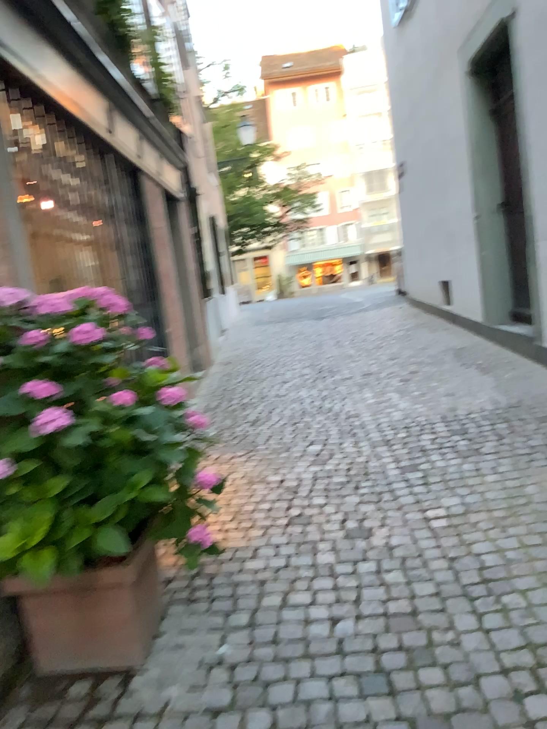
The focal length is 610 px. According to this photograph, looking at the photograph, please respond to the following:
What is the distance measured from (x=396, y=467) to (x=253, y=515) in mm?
953

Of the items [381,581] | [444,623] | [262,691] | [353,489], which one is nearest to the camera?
[262,691]

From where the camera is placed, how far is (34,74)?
119 inches

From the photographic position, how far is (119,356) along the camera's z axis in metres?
2.25

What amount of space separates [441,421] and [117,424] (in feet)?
9.51

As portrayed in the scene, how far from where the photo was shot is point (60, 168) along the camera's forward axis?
11.1 ft

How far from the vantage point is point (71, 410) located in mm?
1863

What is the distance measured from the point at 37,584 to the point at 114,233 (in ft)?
10.6

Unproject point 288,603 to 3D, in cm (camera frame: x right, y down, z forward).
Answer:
(6, 96, 238)

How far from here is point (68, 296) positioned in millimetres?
2236

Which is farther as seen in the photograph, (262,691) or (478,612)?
(478,612)

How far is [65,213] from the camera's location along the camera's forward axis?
3.39m

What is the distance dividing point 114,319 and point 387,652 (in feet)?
5.09

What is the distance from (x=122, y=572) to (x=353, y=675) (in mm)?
820

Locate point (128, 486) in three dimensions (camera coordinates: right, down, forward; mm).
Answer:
(-467, 423, 1980)

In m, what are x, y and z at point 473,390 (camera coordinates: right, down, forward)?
(1.62, 0.27, 4.92)

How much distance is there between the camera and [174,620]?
235 cm

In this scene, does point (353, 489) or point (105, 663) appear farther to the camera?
point (353, 489)

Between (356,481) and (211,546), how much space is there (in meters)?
1.01

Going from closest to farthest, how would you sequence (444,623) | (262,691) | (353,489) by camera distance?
(262,691)
(444,623)
(353,489)

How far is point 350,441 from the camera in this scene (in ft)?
13.9

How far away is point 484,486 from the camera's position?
3.15 m

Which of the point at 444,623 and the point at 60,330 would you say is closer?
the point at 60,330
